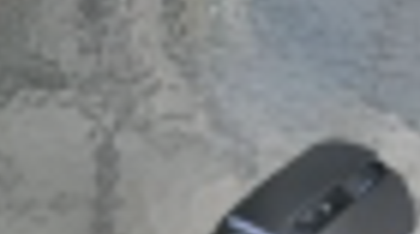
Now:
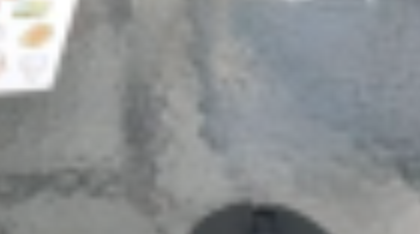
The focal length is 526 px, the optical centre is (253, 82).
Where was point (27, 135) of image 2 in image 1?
out of view
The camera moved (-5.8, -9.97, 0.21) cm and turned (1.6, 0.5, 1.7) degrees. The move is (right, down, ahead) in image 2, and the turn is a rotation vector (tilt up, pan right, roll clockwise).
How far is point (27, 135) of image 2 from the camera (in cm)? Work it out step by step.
Match in image 1: out of view, so can't triangulate
Estimated depth ≈ 35.7 cm
